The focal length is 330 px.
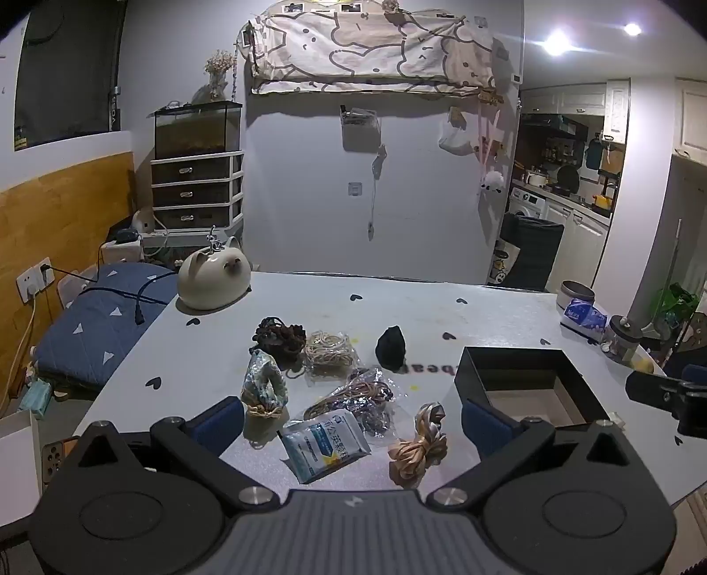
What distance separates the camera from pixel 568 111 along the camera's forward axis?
1.912 metres

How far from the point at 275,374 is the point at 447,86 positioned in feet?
4.066

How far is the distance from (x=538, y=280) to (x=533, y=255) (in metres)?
0.158

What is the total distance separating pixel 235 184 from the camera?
1.121 metres

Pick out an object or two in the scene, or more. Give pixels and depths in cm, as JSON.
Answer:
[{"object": "peach satin scrunchie", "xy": [417, 449], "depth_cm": 36.3}, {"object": "grey desk", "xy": [486, 319], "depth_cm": 70.2}]

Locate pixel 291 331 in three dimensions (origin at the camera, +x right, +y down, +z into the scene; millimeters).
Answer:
(-95, 13, 506)

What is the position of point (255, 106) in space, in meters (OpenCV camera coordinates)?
(-0.388, -0.859, 1.065)

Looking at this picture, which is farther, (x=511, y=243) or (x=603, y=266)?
(x=603, y=266)

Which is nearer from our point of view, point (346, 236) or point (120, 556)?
point (120, 556)

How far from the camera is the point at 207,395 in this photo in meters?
0.444

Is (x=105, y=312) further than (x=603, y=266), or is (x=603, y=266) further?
(x=603, y=266)

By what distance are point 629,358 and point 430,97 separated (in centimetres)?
113.8

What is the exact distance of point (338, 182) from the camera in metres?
1.256

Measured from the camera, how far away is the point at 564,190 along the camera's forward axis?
7.841 feet

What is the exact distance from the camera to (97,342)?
26.61 inches

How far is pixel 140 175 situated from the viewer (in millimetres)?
1161

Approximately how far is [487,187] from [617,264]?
121.3 centimetres

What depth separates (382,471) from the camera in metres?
0.366
